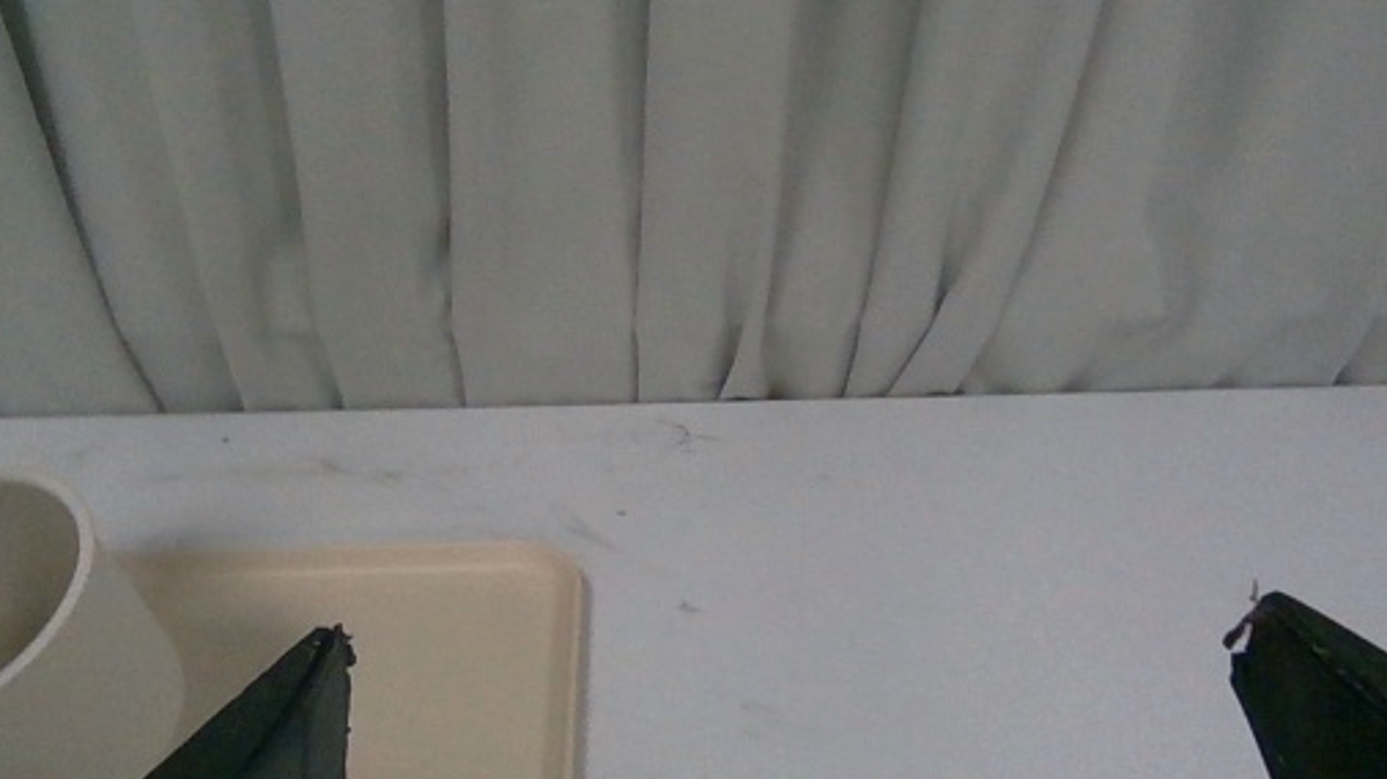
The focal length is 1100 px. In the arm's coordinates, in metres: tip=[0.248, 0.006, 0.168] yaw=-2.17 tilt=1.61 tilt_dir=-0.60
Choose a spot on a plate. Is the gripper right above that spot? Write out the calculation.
Plate: at (472, 761)
Where the gripper would land: below the image
Offset right in the image ~ -0.084 m
Offset up in the image ~ 0.220 m
Image right, in the arm's axes = (cos(yaw), sin(yaw)) = (cos(-2.17), sin(-2.17)) = (-0.564, -0.826)
Image up, in the arm's axes = (-sin(yaw), cos(yaw)) = (0.826, -0.564)
Move = offset right * image right + offset up * image up = -0.084 * (-0.564, -0.826) + 0.220 * (0.826, -0.564) = (0.229, -0.055) m
Target = tip + move = (0.248, 0.006) + (0.229, -0.055) = (0.477, -0.049) m
Length of the move = sqrt(0.229**2 + (-0.055)**2) = 0.236 m
Lined up (within 0.02 m)? 0.236 >= 0.02, so no
